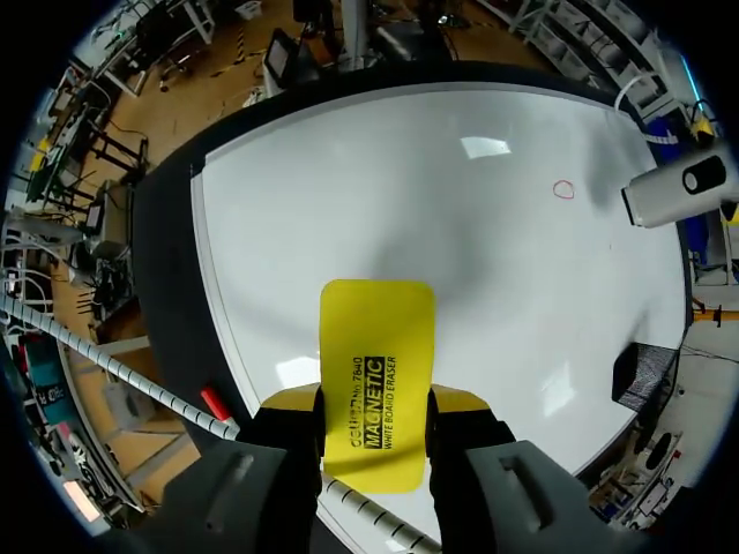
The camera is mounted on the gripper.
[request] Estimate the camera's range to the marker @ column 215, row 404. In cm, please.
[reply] Its depth is about 18.5 cm.
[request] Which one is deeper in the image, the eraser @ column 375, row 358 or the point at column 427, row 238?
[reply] The point at column 427, row 238 is further.
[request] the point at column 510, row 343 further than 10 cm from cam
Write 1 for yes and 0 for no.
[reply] 1
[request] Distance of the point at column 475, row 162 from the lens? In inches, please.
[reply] 7.8 in or so.
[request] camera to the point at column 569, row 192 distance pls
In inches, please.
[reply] About 7.9 in from the camera.
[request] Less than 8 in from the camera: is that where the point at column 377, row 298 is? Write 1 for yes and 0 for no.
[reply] 1
